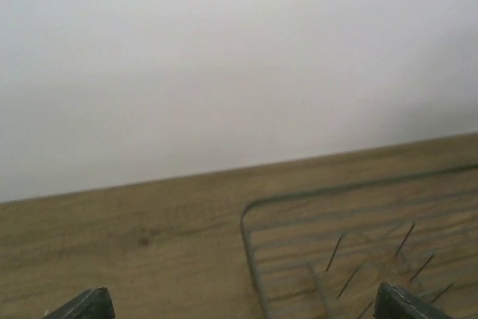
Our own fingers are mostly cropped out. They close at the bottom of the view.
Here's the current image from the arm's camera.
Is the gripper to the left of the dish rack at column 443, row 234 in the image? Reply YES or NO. YES.
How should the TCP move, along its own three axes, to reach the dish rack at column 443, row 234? Right 25.0 cm, down 17.7 cm, forward 29.8 cm.
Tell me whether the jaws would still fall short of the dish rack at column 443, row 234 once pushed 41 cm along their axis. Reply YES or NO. NO.
